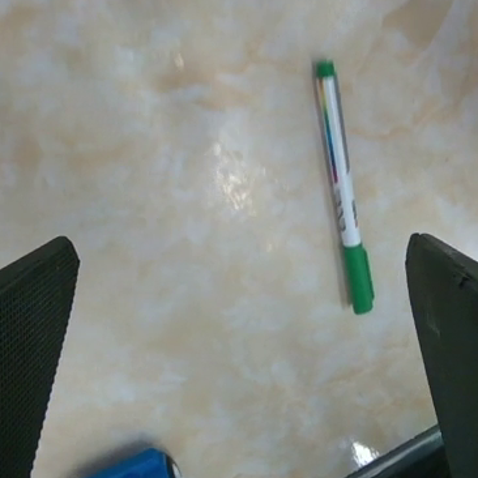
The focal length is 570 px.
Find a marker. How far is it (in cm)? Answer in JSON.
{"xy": [357, 268], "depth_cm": 31.4}
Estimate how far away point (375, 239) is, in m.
0.32
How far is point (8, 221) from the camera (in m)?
0.27
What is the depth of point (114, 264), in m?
0.29
